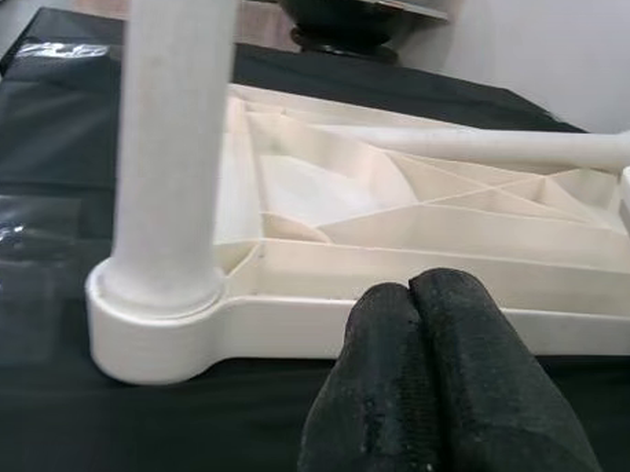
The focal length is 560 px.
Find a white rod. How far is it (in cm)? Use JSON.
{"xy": [161, 274], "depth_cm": 20.5}
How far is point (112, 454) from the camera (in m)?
0.190
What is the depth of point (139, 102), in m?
0.181
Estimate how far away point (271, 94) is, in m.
0.493
